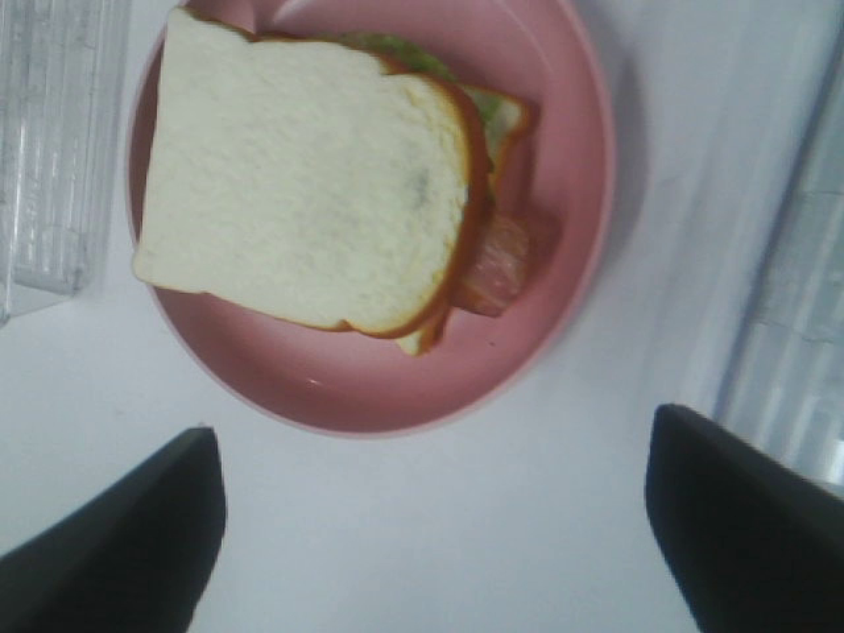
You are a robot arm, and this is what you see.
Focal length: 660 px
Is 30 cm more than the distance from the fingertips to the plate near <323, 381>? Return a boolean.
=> true
